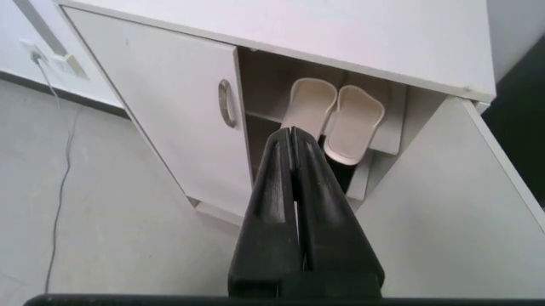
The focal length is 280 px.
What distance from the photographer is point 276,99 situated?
1.877 feet

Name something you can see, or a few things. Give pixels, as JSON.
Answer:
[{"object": "open door", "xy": [450, 212]}]
